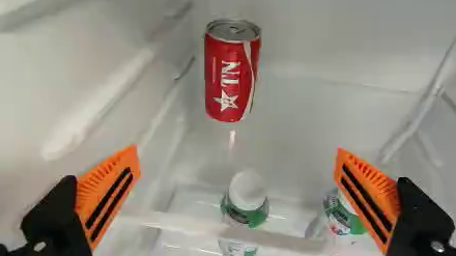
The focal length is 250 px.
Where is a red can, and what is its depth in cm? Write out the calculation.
Location: (232, 83)
Endpoints: (232, 20), (232, 121)
Size in the image = 121 - 20 = 101 px
True size ≈ 11.0 cm
Depth = focal length × true size / size in the image = 250 × 11.0 / 101 = 27.2 cm
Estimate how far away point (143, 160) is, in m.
0.263
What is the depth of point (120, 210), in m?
0.201
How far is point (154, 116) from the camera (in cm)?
28.4
